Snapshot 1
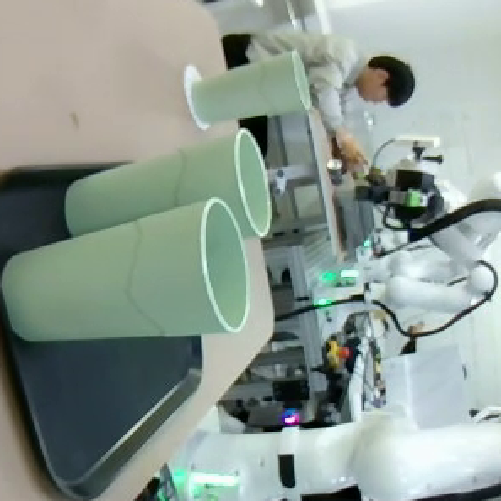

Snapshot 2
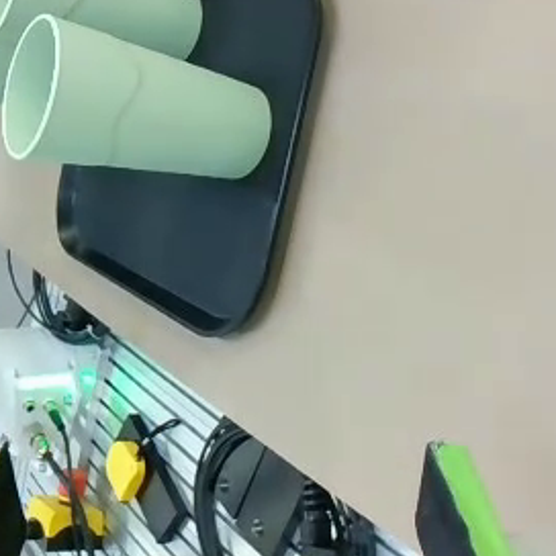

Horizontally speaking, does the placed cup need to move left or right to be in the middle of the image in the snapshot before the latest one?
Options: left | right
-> right
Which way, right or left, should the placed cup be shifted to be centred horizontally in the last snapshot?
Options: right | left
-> right
